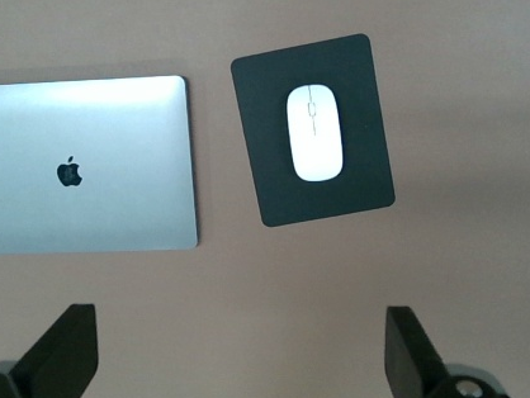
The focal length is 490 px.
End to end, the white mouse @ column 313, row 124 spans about 11.2cm.
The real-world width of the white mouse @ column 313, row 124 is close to 5.9cm.
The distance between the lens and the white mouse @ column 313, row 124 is 55.8cm.
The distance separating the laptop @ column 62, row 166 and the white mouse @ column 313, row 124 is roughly 30.8cm.
